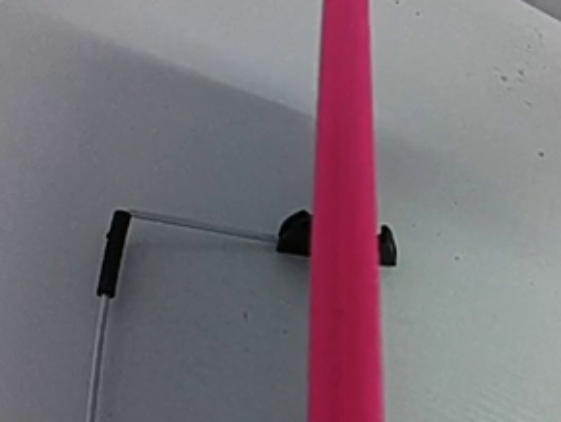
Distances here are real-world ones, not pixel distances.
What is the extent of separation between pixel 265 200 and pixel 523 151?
0.719 feet

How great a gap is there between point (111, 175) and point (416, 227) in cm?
20.6

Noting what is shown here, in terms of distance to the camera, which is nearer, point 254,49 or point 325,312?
point 325,312

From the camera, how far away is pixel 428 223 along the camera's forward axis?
1.443 feet

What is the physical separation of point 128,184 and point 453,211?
22.2cm

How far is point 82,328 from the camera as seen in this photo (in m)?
0.357

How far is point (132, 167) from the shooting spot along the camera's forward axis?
43.1cm

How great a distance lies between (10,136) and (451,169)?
317 mm

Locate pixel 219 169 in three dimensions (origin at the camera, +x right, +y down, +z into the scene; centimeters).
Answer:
(-4.1, -2.8, 44.0)

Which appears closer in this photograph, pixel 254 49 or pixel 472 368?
pixel 472 368

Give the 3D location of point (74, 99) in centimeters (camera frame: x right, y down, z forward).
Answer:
(-15.0, -8.2, 46.1)

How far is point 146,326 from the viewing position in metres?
0.363

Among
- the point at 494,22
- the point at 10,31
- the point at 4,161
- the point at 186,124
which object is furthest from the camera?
the point at 494,22

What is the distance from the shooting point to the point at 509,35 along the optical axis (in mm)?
605

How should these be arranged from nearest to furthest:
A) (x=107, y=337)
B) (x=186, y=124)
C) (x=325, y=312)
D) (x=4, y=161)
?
(x=325, y=312) → (x=107, y=337) → (x=4, y=161) → (x=186, y=124)

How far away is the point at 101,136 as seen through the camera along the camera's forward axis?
0.442 metres

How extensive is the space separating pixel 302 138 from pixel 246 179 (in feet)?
0.189

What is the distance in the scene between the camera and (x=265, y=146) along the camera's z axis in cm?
45.9

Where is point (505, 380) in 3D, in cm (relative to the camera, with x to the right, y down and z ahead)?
(13.7, 10.3, 37.5)

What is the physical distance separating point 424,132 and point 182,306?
23.5cm

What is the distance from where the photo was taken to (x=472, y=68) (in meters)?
0.558

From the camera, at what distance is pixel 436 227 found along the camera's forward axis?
1.440 feet

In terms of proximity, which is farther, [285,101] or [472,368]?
[285,101]
